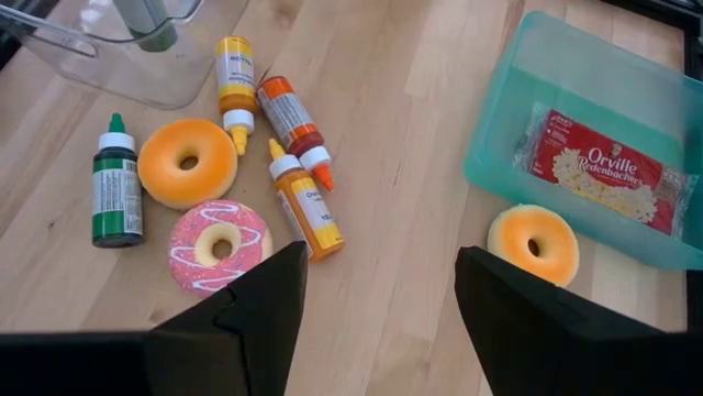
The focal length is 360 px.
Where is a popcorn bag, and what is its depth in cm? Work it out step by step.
Pixel: (610, 165)
Endpoints: (526, 134), (682, 205)
Apparent span = √((682 - 526)² + (205 - 134)²) = 171 px
True span ≈ 17.5 cm
Depth = focal length × true span / apparent span = 360 × 17.5 / 171 = 36.8 cm
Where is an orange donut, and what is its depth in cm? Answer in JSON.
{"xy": [532, 242], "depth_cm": 33.5}
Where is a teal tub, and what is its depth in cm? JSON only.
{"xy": [516, 121], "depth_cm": 39.3}
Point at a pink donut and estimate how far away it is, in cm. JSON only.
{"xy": [220, 244], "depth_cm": 30.3}
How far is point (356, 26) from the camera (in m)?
0.412
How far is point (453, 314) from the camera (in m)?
0.322
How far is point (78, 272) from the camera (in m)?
0.295
